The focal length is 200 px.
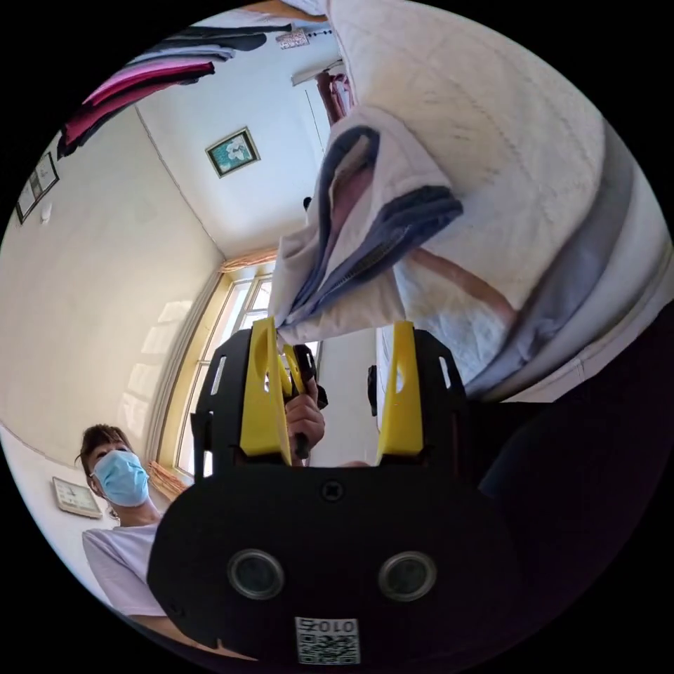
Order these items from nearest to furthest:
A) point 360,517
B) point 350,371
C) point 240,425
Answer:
point 360,517 → point 240,425 → point 350,371

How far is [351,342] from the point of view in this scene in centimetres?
168.6

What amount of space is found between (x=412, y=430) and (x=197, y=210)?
325.9 cm

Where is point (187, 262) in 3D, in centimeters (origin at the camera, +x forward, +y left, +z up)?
(202.1, 195.1, 105.6)

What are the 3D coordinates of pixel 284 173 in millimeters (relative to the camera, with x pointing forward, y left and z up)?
(1638, 566, 1857)

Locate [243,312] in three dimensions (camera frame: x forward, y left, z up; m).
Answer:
(2.406, 1.215, 0.403)

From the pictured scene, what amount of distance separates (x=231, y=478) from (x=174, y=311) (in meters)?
2.705

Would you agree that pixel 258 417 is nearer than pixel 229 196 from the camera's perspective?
Yes

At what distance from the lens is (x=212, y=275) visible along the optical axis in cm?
243.0

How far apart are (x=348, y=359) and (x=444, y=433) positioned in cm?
157.4

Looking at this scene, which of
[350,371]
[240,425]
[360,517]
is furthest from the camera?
[350,371]

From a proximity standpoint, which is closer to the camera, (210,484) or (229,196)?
(210,484)

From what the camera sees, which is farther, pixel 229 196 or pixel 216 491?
pixel 229 196

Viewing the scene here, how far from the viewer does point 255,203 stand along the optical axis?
6.373ft

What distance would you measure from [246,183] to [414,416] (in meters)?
2.716

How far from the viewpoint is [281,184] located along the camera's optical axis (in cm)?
175.5

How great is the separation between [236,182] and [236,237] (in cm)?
84.5

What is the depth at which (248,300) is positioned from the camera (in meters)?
2.493

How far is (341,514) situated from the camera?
0.039 meters

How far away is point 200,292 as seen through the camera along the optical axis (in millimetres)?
2262

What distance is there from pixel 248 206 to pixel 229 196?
0.288 m

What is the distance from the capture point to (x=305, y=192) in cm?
185.4

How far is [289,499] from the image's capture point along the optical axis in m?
0.042
